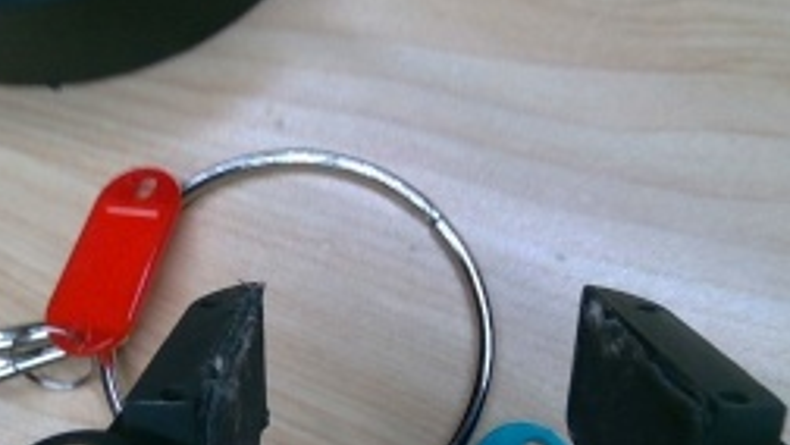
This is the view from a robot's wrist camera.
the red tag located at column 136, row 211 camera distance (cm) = 15.5
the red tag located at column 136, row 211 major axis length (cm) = 4.6
